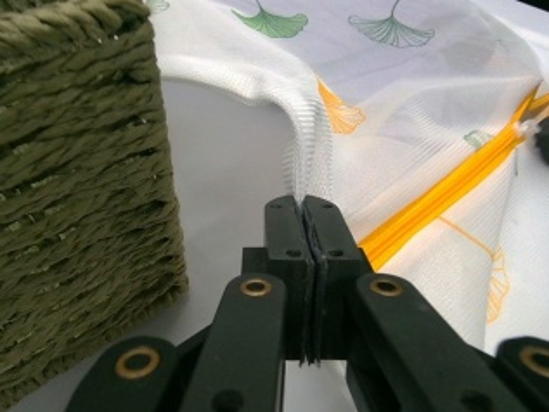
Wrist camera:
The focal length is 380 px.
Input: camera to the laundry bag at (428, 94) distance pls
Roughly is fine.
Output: It's roughly 10 in from the lens.
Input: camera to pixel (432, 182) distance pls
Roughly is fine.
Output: It's roughly 8 in from the lens.
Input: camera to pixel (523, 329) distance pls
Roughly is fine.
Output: It's roughly 6 in from the lens.
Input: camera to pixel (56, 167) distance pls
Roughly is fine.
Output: It's roughly 3 in from the lens.
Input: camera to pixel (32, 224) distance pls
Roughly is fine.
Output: It's roughly 3 in from the lens.
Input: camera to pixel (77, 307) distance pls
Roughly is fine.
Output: It's roughly 4 in from the lens.
